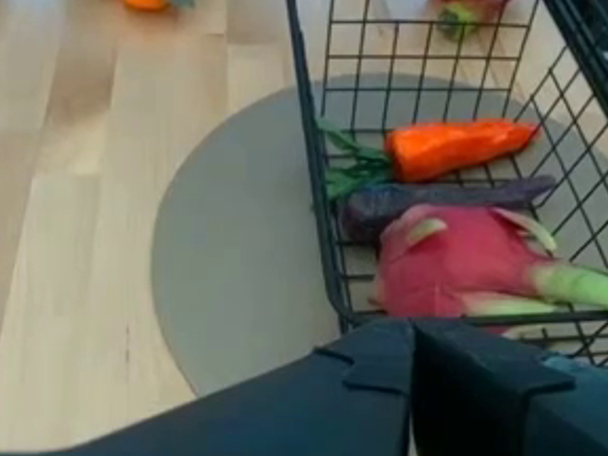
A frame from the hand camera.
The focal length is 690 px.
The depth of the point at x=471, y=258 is 35.3 cm.
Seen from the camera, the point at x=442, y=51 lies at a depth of 62.7 cm.
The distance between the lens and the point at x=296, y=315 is 43.8 cm.
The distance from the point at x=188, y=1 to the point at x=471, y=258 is 38.3 cm.
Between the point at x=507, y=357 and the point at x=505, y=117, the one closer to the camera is the point at x=507, y=357.
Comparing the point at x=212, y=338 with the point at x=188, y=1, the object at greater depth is the point at x=188, y=1.
